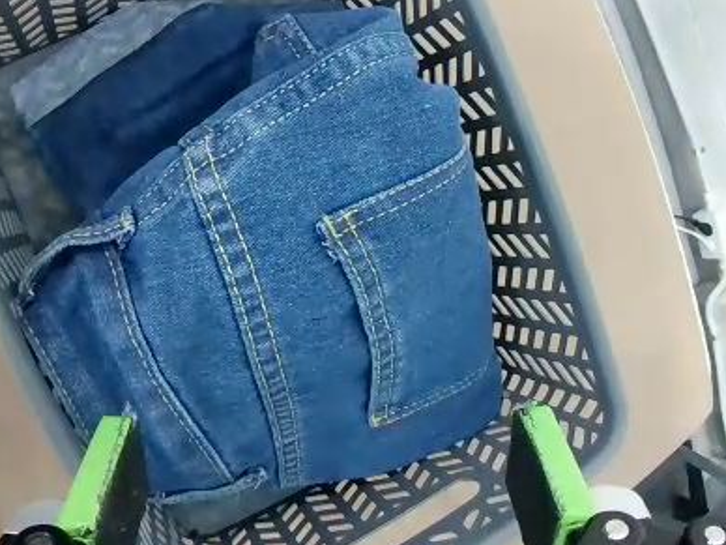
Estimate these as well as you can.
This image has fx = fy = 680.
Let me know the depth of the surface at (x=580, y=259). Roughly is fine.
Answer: Depth: 29 centimeters.
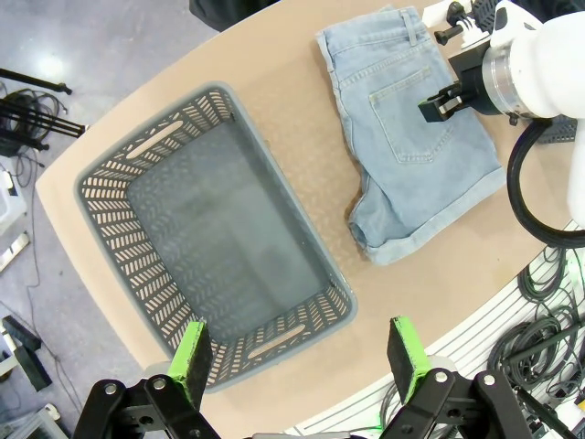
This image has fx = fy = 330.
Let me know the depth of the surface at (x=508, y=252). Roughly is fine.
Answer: Depth: 48 centimeters.
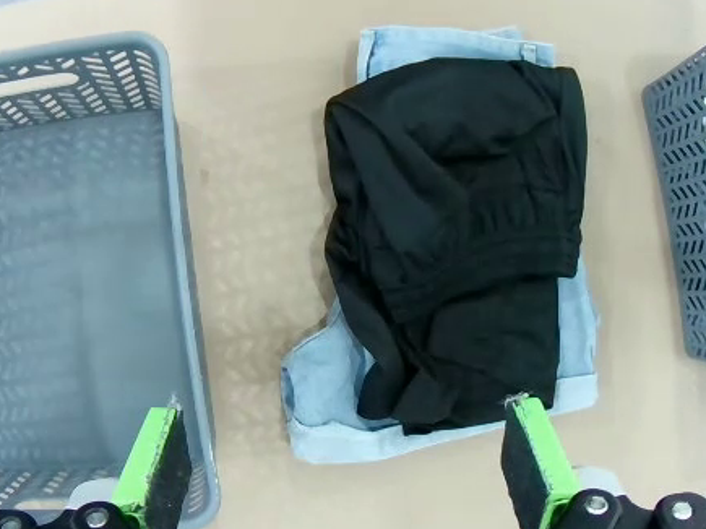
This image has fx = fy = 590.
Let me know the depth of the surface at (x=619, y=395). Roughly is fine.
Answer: Depth: 50 centimeters.
